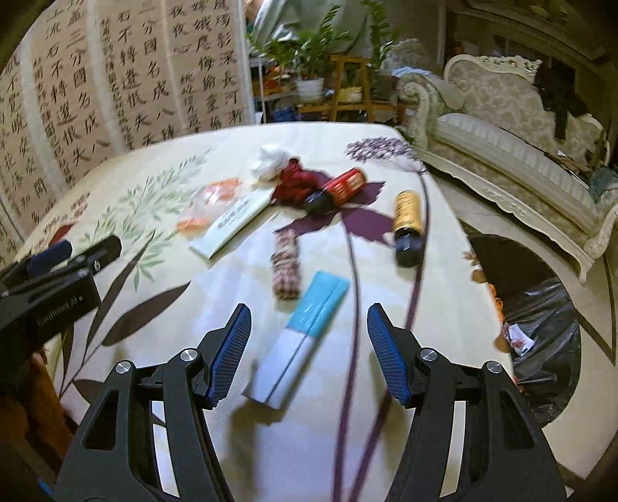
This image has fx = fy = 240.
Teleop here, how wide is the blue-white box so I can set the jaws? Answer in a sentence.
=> To grasp the blue-white box, the gripper must open about 2.0 centimeters.
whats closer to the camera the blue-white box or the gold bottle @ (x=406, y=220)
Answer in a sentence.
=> In the comparison between the blue-white box and the gold bottle @ (x=406, y=220), the closer to the camera is the blue-white box.
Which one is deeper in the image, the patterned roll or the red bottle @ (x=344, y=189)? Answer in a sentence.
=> Between the red bottle @ (x=344, y=189) and the patterned roll, the more distant from the lens is the red bottle.
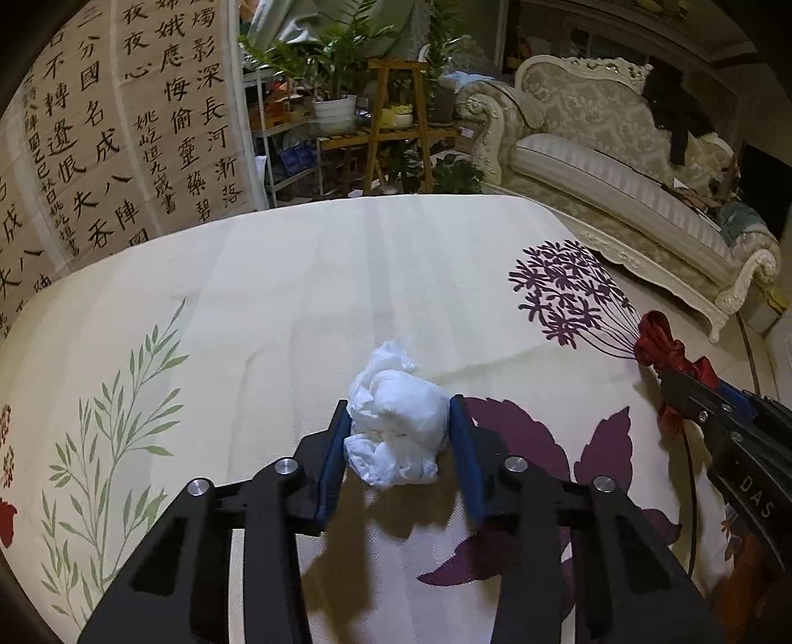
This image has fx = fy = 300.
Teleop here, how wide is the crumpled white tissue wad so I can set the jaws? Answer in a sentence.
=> To grasp the crumpled white tissue wad, the gripper must open about 3.5 centimeters.
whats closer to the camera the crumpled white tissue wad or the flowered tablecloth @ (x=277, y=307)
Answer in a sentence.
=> In the comparison between the crumpled white tissue wad and the flowered tablecloth, the closer to the camera is the crumpled white tissue wad.
